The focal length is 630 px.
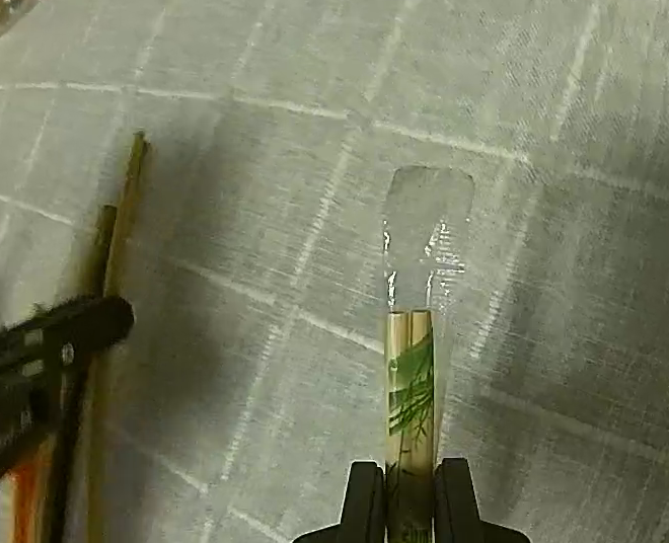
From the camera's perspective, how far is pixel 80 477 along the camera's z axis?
9.87 inches

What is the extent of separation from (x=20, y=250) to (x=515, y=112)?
263 millimetres

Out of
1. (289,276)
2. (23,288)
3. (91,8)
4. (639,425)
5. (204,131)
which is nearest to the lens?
(639,425)

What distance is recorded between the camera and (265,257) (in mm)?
227

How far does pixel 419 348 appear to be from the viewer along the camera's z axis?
113 mm

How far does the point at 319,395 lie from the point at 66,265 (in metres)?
0.159

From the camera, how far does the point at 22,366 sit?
0.541 feet

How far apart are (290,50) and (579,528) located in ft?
0.680

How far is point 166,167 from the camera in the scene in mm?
266

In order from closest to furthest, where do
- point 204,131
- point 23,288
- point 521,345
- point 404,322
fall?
point 404,322 < point 521,345 < point 204,131 < point 23,288

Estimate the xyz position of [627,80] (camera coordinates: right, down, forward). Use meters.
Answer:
(0.091, -0.062, 0.176)

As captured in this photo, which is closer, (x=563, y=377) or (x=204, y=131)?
(x=563, y=377)

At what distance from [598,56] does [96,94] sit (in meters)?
0.250

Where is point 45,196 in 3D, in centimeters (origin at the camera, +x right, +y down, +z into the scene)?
(-15.7, -4.3, 31.2)

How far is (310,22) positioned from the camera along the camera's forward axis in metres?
0.247

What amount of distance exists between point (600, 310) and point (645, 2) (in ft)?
0.354

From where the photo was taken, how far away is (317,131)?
0.755 ft

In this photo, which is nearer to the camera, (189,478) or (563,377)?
(563,377)

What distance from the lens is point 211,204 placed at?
247mm

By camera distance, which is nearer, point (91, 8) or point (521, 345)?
point (521, 345)

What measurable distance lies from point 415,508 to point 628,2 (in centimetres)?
17.5

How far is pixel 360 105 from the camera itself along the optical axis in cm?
22.3

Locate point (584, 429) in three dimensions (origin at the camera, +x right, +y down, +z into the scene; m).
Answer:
(0.069, 0.043, 0.159)
